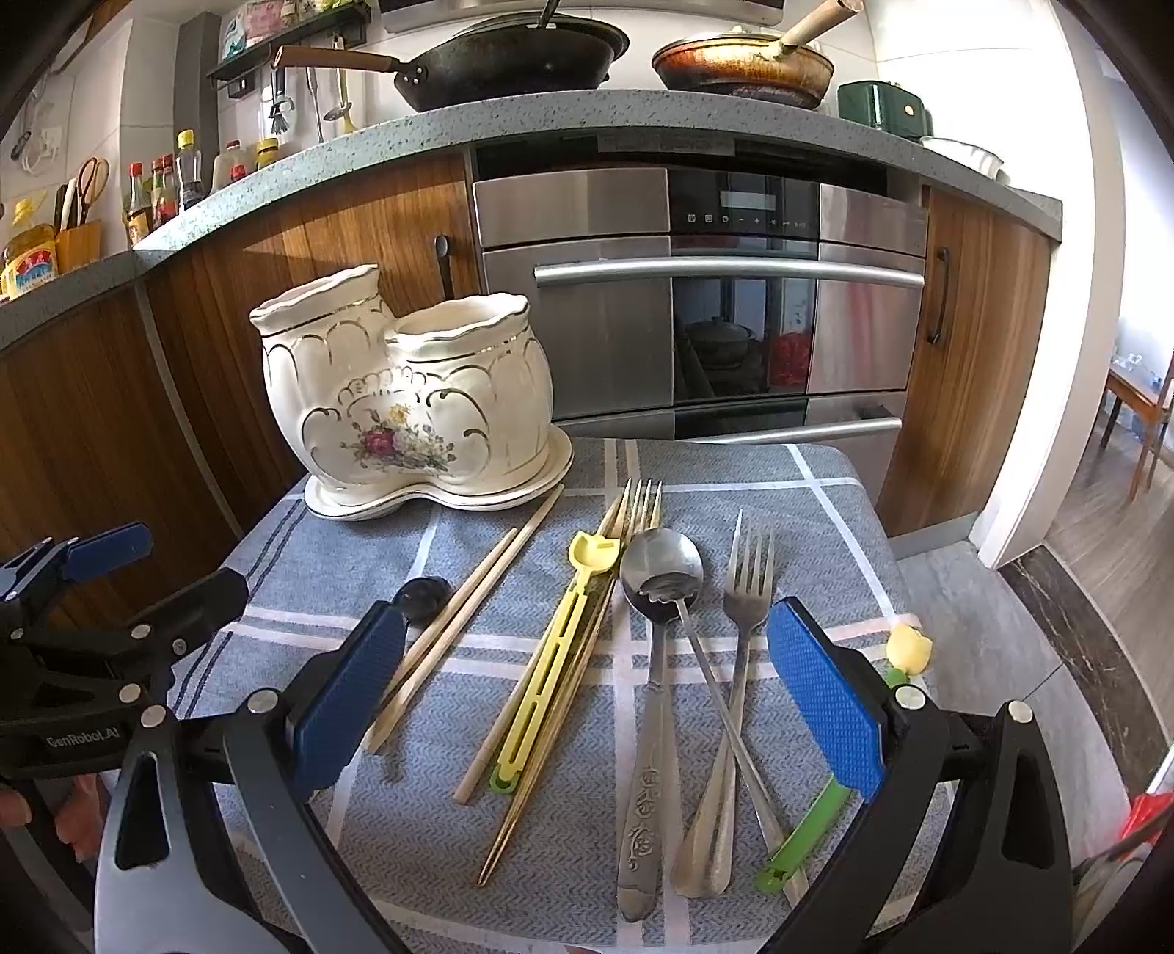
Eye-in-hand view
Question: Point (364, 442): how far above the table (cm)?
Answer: 6.4 centimeters

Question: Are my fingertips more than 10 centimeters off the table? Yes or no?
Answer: no

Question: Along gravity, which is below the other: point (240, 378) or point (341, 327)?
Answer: point (240, 378)

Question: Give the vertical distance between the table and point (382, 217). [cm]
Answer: 19.1 centimeters

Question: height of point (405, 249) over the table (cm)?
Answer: 15.0 centimeters

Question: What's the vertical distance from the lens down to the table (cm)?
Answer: 16.9 centimeters

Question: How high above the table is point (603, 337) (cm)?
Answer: 1.7 centimeters

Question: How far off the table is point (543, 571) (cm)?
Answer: 0.0 centimeters

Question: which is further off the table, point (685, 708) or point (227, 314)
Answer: point (227, 314)

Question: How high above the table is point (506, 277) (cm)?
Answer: 9.8 centimeters

